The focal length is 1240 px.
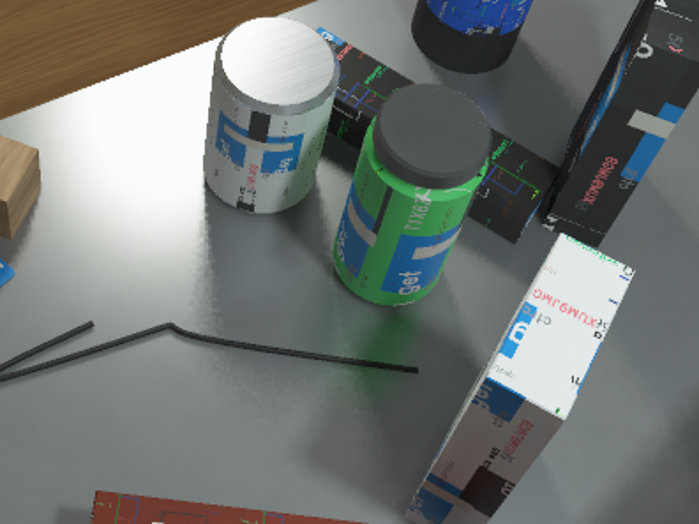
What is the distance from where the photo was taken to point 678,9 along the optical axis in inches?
26.98

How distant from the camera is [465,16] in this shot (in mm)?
837

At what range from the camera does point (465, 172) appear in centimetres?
65.9

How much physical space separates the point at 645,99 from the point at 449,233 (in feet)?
0.436

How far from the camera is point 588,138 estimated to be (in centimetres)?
74.9

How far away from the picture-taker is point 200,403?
2.350 feet

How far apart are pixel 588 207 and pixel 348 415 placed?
0.679 ft

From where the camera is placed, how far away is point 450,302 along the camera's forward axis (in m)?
0.781

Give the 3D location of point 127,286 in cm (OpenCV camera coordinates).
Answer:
(-13.5, 1.5, 74.8)

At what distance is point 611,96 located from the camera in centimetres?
71.6

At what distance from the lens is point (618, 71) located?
0.728 m

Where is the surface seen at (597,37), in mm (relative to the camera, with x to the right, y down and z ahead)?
(184, -166, 923)
